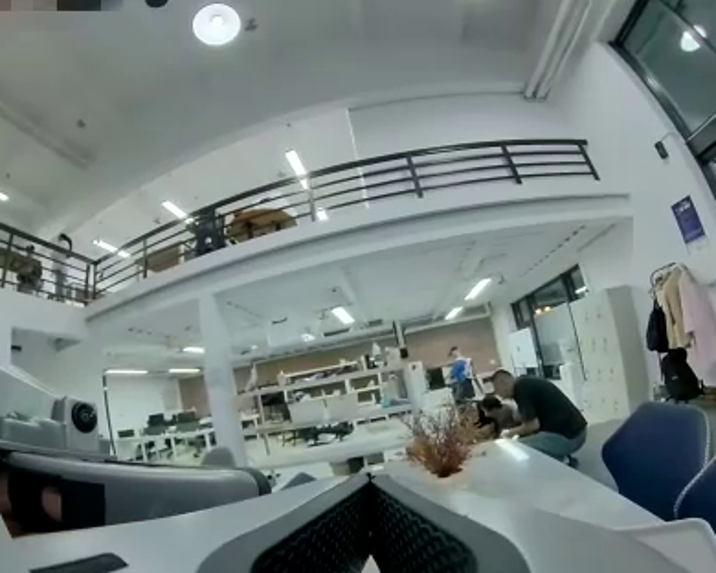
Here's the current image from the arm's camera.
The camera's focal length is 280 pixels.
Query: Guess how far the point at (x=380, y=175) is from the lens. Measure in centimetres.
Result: roughly 342.6 cm
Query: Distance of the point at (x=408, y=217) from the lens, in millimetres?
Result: roughly 2902 mm
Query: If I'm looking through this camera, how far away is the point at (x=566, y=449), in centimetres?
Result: roughly 143.3 cm
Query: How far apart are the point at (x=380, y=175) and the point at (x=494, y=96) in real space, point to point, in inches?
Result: roughly 95.0 in
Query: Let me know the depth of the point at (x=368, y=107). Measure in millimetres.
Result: roughly 3927 mm
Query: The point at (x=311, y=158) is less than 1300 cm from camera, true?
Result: yes
